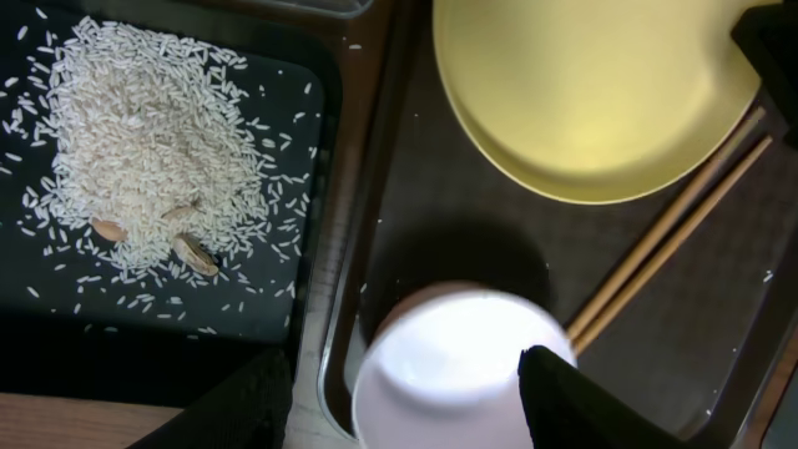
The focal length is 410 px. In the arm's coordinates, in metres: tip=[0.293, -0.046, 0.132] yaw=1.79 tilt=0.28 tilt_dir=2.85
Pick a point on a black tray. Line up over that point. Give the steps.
Black tray: pixel (140, 366)
Spot straight below the gripper: (366, 234)
Gap right in the picture ≈ -0.122 m
Gap up in the picture ≈ -0.067 m
Picture right, in the arm's axes = (cos(yaw), sin(yaw)) = (cos(1.79), sin(1.79)) = (-0.217, 0.976)
Picture up, in the arm's axes = (-sin(yaw), cos(yaw)) = (-0.976, -0.217)
Move = gap right * picture right + gap up * picture up = -0.122 * (-0.217, 0.976) + (-0.067) * (-0.976, -0.217) = (0.092, -0.105) m
Goal = tip + move = (0.293, -0.046) + (0.092, -0.105) = (0.385, -0.151) m
Length of the move = sqrt(0.092^2 + (-0.105)^2) = 0.140 m
Already lined up (within 0.02 m)? 0.140 >= 0.02, so no
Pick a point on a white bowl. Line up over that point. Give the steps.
White bowl: pixel (437, 399)
Spot straight below the gripper: (366, 234)
Gap right in the picture ≈ 0.043 m
Gap up in the picture ≈ -0.107 m
Picture right, in the arm's axes = (cos(yaw), sin(yaw)) = (cos(1.79), sin(1.79)) = (-0.217, 0.976)
Picture up, in the arm's axes = (-sin(yaw), cos(yaw)) = (-0.976, -0.217)
Move = gap right * picture right + gap up * picture up = 0.043 * (-0.217, 0.976) + (-0.107) * (-0.976, -0.217) = (0.095, 0.065) m
Goal = tip + move = (0.293, -0.046) + (0.095, 0.065) = (0.388, 0.019) m
Length of the move = sqrt(0.095^2 + 0.065^2) = 0.115 m
Already lined up (within 0.02 m)? 0.115 >= 0.02, so no
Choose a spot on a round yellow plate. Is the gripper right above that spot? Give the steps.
Round yellow plate: pixel (602, 87)
Spot straight below the gripper: (366, 234)
Gap right in the picture ≈ 0.133 m
Gap up in the picture ≈ 0.082 m
Picture right, in the arm's axes = (cos(yaw), sin(yaw)) = (cos(1.79), sin(1.79)) = (-0.217, 0.976)
Picture up, in the arm's axes = (-sin(yaw), cos(yaw)) = (-0.976, -0.217)
Move = gap right * picture right + gap up * picture up = 0.133 * (-0.217, 0.976) + 0.082 * (-0.976, -0.217) = (-0.109, 0.112) m
Goal = tip + move = (0.293, -0.046) + (-0.109, 0.112) = (0.184, 0.066) m
Length of the move = sqrt((-0.109)^2 + 0.112^2) = 0.156 m
Lined up (within 0.02 m)? 0.156 >= 0.02, so no
